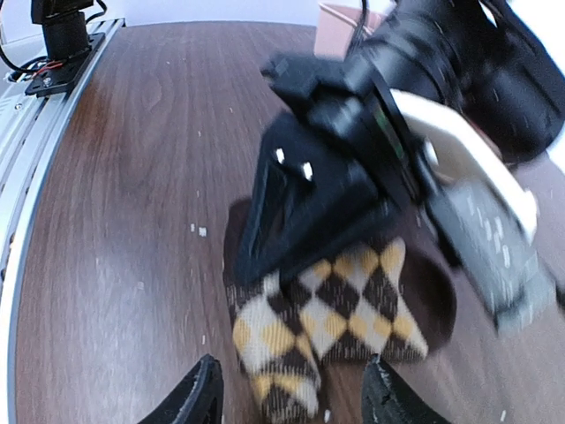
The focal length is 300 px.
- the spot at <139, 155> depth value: 0.22 meters.
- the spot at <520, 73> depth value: 0.12 meters.
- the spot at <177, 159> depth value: 0.22 meters.
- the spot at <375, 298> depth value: 0.17 meters.
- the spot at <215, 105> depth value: 0.28 meters.
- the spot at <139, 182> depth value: 0.20 meters.
